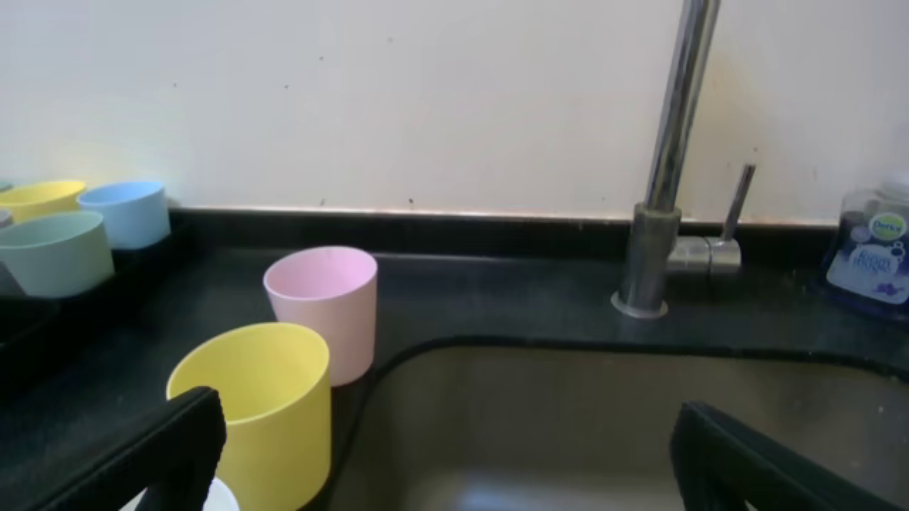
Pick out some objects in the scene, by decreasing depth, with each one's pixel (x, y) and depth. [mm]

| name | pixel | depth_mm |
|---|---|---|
| light blue cup | [135, 215] | 444 |
| yellow cup | [26, 203] | 436 |
| sink basin | [453, 429] | 406 |
| soap bottle | [867, 264] | 404 |
| metal faucet | [655, 247] | 377 |
| light green cup | [66, 254] | 364 |
| pink cup | [330, 291] | 347 |
| black tray | [39, 335] | 334 |
| yellow cup | [270, 379] | 268 |

